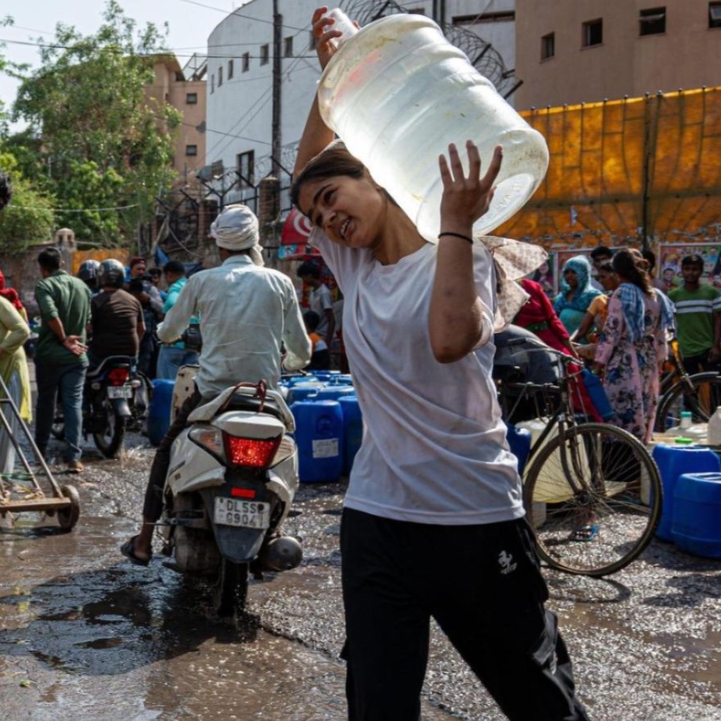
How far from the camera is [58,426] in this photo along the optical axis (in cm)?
1145

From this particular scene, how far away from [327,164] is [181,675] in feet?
8.43

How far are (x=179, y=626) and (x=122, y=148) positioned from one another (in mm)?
48586

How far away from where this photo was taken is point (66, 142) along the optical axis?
4961 centimetres

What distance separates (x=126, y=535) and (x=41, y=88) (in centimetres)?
4663

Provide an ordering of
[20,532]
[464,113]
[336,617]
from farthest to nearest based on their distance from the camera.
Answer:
[20,532]
[336,617]
[464,113]

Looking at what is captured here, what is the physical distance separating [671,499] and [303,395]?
347 cm

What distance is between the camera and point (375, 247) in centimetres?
262

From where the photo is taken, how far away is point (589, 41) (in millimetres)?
25795

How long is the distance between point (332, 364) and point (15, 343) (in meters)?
9.00

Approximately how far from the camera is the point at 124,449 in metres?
10.9

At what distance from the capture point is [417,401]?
247 cm

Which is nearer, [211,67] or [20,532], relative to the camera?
[20,532]

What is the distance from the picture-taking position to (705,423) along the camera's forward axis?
10205 millimetres

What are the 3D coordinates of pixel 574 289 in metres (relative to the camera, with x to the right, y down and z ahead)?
(2.12, -0.70, 10.82)

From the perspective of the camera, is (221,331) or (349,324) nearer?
(349,324)

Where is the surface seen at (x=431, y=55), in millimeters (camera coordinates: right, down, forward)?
(170, -729, 2597)

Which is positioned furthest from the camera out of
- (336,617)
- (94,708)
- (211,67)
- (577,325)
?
(211,67)

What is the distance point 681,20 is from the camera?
23876 mm

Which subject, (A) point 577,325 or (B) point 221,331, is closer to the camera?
(B) point 221,331

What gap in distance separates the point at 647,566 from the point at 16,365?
478 centimetres

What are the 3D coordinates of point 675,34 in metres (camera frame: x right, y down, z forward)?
(6.91, -7.16, 23.96)

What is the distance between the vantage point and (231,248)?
5633 millimetres
